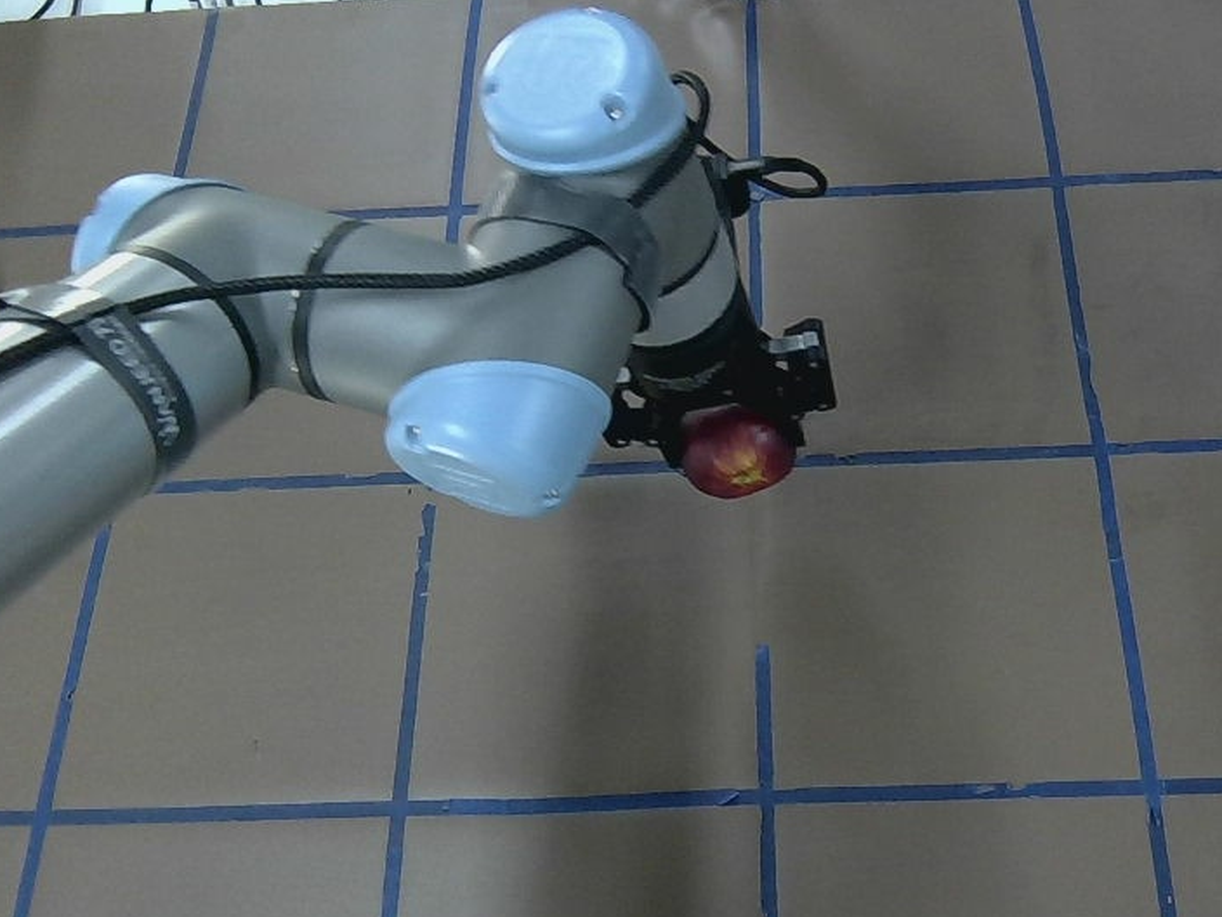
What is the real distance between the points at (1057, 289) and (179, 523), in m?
0.68
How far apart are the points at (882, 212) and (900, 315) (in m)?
0.10
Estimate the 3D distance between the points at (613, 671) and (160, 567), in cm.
34.1
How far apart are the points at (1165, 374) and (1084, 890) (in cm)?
37.8
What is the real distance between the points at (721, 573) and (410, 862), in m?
0.28
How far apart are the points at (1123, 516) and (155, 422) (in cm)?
64.5
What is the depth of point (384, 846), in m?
0.79
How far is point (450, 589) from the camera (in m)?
0.86
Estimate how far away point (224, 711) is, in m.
0.83
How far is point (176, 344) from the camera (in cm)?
42.9
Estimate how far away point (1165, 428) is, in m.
0.88
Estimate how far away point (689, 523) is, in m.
0.87
